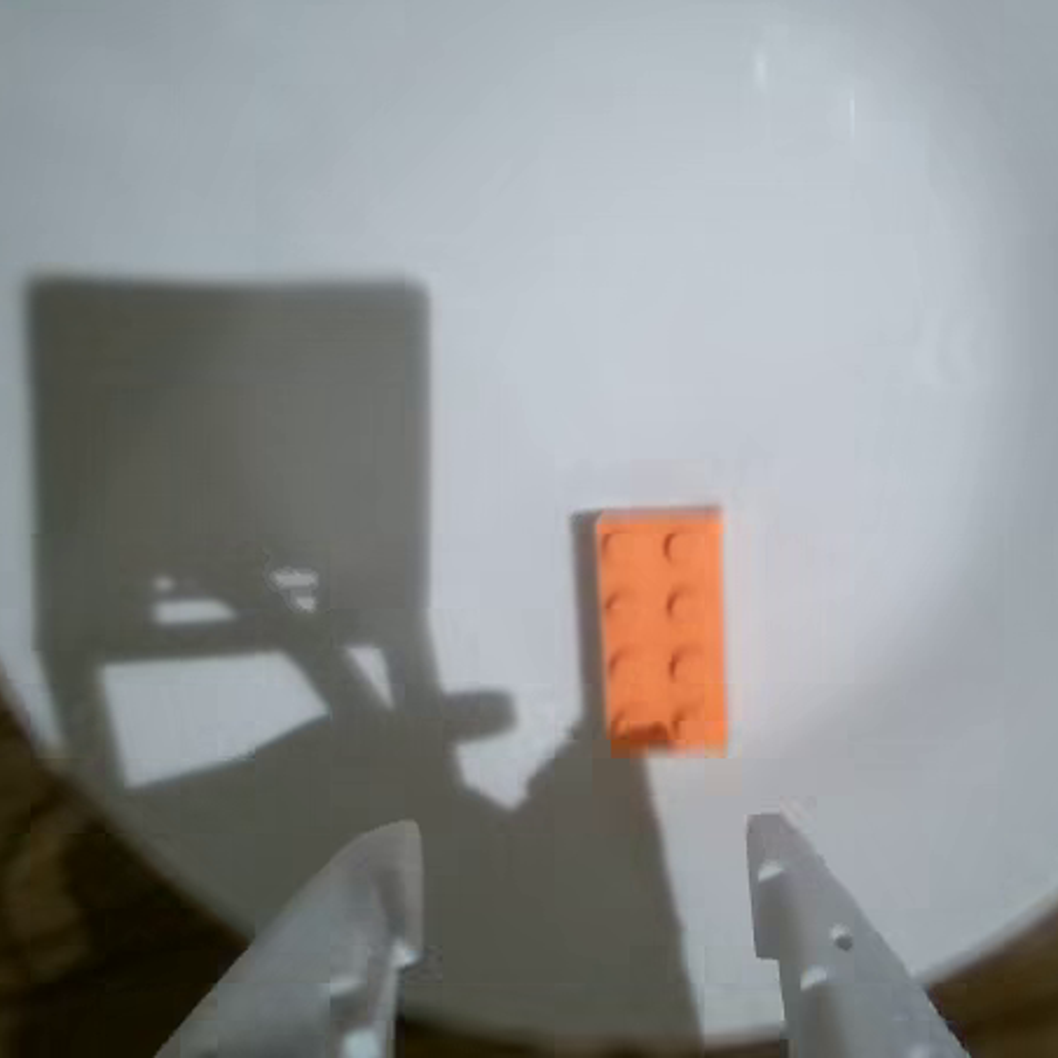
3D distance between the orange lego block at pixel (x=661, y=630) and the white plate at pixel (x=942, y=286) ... 6.6 centimetres
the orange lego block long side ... 3.5 centimetres
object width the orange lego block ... 1.8 centimetres
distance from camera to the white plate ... 12.1 centimetres
